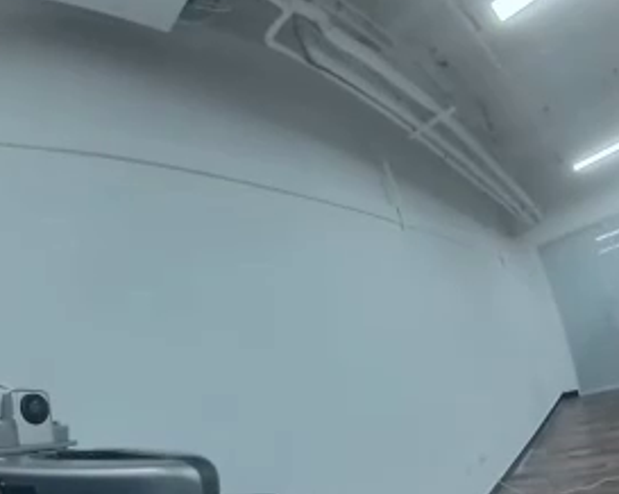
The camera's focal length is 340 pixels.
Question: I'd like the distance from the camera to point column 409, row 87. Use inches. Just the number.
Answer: 82.5

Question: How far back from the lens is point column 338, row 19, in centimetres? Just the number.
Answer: 206.5

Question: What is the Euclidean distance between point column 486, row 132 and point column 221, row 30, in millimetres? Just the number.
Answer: 3160

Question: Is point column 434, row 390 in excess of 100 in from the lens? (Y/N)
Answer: N

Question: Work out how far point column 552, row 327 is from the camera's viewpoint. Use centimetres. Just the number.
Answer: 433.9

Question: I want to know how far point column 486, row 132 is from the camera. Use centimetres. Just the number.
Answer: 389.2

